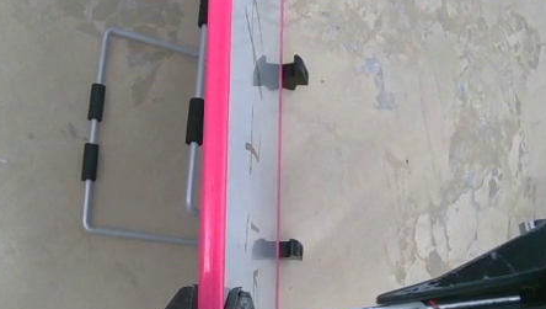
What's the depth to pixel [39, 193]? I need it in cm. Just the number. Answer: 35.1
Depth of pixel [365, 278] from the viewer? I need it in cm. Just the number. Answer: 47.9
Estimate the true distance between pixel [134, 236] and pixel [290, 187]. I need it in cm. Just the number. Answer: 14.5
